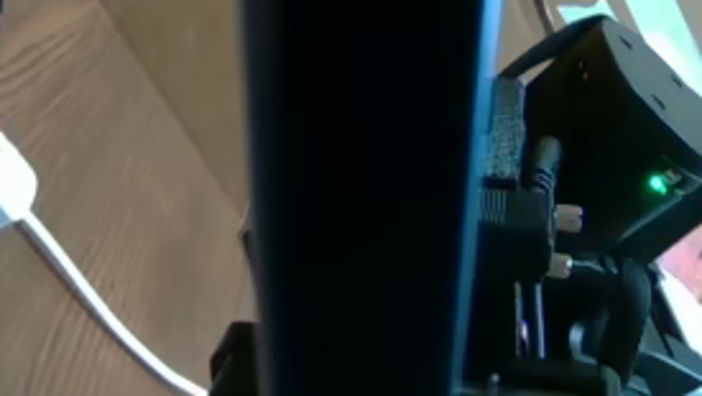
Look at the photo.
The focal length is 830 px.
**How much more distant from the viewpoint is the surface at x=657, y=307 than the surface at x=613, y=44?**
8.0 cm

**Camera-to-surface at x=134, y=374 range?**
69.7 cm

**How far away from the viewer does the surface at x=608, y=274 sit?**
27.6 cm

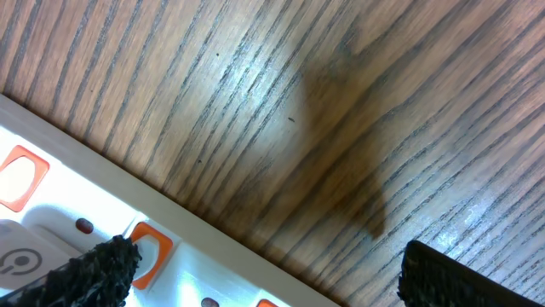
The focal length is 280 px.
**Camera-to-surface at x=53, y=275 range?**
6.5 cm

**How far away from the viewer does the orange-red switch near x=157, y=243 sit?**
10.2 cm

